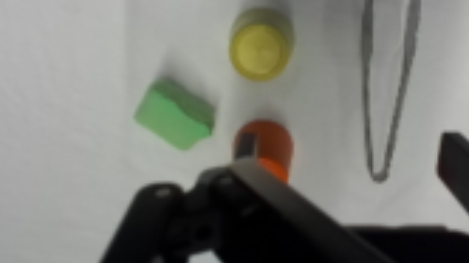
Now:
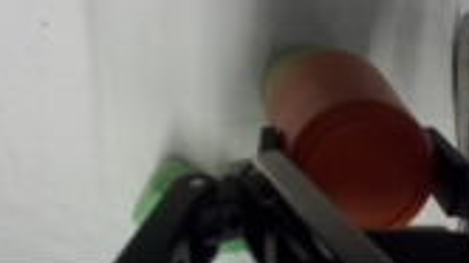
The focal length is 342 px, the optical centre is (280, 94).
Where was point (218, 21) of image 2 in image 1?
out of view
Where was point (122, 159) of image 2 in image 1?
[130, 77]
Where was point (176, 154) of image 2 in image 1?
[167, 76]
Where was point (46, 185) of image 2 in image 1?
[75, 90]
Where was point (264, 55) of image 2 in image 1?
[233, 11]
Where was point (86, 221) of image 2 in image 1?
[101, 119]
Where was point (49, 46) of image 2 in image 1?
out of view
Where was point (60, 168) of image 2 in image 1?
[85, 79]
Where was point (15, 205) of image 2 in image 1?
[51, 103]
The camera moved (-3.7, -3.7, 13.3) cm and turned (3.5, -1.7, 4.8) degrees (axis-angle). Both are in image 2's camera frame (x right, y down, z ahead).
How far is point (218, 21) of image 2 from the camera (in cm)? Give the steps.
Match in image 1: out of view, so can't triangulate
Estimated depth ≈ 27.2 cm
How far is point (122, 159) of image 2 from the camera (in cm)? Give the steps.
Match in image 1: (130, 77)
Lens distortion: small
Corrected for the turn = (130, 77) rotated by (-3.5, 1.7, -4.8) degrees = (142, 110)
Parallax in y = 110 − 159 = -49 px
Pixels from centre = 110 − 94 = 16 px
Depth = (focal length × move down − pixels from centre × move ahead) / parallax = (342 × (-3.7) − 16 × 13.3) / (-49) = (-1265.4 − 212.8) / (-49) = -1478.2 / (-49) = 30.2 cm
